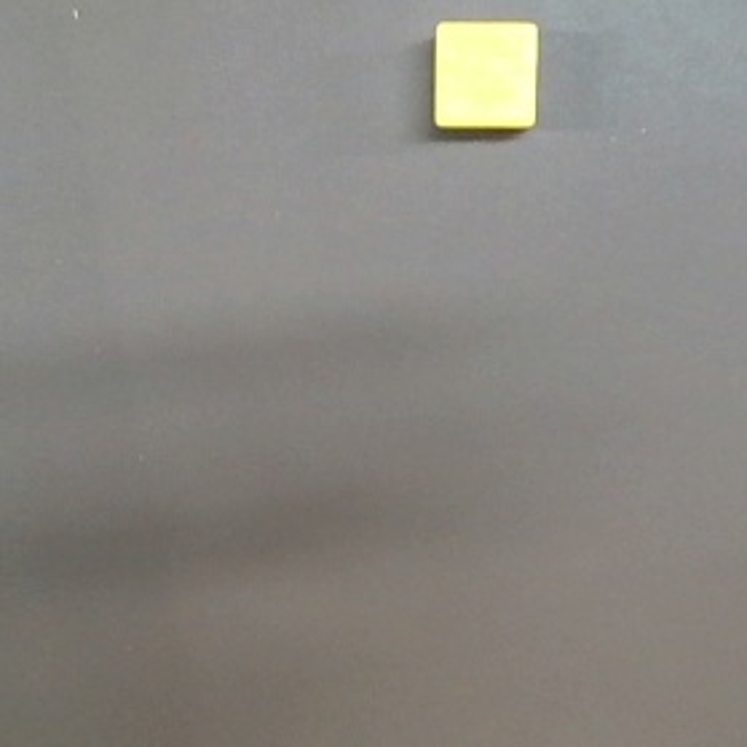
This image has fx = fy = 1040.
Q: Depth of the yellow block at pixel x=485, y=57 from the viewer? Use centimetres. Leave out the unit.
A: 51.0
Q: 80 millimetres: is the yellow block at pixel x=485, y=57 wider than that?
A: No
